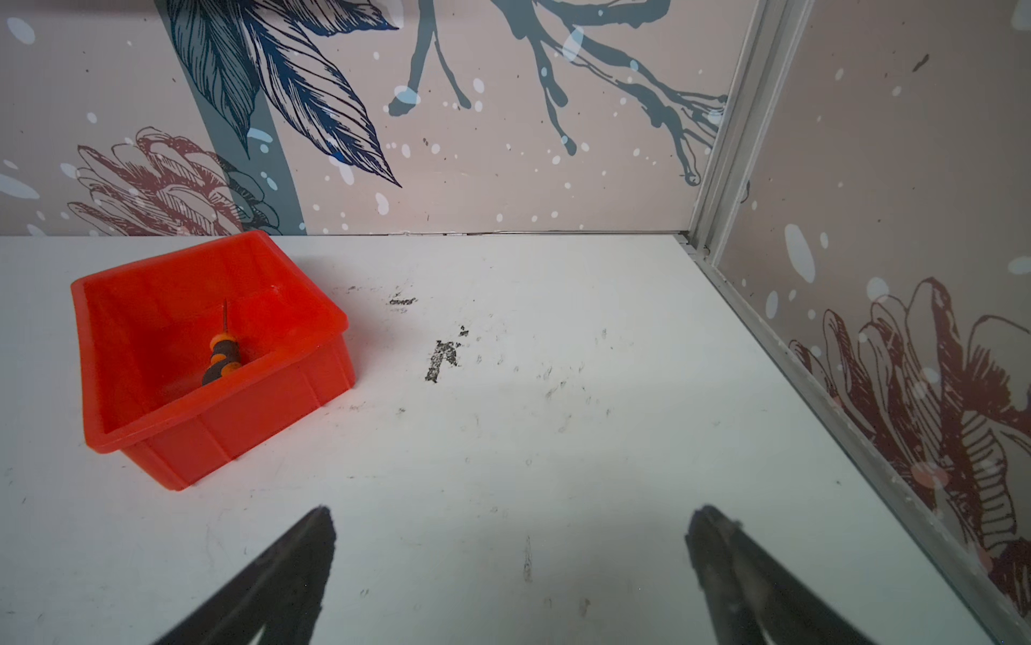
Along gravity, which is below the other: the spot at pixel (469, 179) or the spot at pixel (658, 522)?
the spot at pixel (658, 522)

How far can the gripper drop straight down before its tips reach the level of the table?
117 mm

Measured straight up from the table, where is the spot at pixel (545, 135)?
104 mm

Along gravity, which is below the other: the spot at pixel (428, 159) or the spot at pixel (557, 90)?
the spot at pixel (428, 159)

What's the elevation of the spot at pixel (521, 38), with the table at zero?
197 mm

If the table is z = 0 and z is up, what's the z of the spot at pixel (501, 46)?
190 mm

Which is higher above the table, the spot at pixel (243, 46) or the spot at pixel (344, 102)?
the spot at pixel (243, 46)

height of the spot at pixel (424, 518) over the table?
0 mm

